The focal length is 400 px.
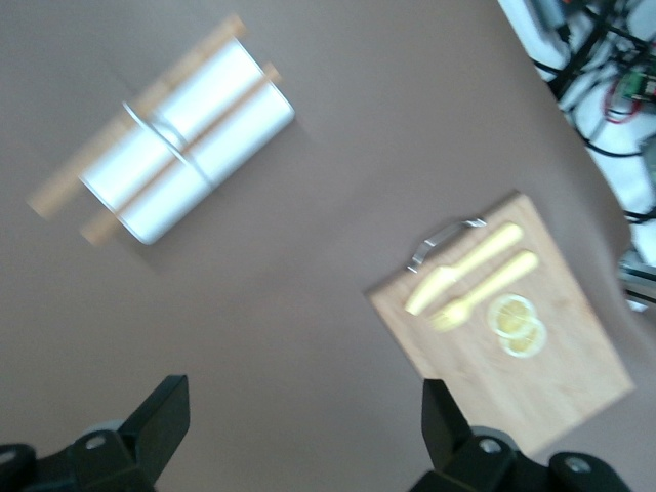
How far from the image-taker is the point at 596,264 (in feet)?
1.760

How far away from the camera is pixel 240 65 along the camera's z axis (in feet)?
1.478

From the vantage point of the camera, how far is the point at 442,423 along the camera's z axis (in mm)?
122

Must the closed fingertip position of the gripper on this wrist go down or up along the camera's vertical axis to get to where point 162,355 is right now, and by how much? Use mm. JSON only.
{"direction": "down", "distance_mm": 71}

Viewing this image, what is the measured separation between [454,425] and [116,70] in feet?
1.634

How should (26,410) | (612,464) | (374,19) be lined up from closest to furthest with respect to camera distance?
(374,19)
(26,410)
(612,464)

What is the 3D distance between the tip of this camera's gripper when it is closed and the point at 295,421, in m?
0.408

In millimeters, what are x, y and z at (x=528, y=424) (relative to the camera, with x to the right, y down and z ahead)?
(281, 249, 562)

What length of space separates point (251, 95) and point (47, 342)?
1.298 ft

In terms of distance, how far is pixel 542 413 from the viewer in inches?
22.08

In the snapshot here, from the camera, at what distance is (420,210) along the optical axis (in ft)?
1.646

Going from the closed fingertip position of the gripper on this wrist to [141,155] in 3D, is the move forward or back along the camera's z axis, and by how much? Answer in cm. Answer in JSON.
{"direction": "forward", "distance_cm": 24.9}

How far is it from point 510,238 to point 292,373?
1.086ft

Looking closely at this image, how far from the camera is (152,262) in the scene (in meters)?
0.481

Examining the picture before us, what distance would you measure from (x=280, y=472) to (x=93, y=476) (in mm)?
522

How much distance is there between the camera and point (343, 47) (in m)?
0.461

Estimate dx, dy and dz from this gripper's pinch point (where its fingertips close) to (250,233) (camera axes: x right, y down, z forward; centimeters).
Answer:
(-8.8, -8.3, 32.2)

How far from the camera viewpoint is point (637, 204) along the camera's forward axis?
20.37 inches

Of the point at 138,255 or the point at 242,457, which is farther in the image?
the point at 242,457

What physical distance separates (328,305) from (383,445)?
0.720ft

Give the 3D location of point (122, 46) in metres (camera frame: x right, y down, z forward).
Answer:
(-0.233, -0.227, 0.439)

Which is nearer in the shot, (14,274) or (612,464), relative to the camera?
(14,274)

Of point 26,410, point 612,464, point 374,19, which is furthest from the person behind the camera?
point 612,464

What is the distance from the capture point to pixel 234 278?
1.621 ft

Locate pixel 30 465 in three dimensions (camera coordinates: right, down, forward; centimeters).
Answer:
(-7.5, 5.4, 9.8)

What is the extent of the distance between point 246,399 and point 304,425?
3.46 inches
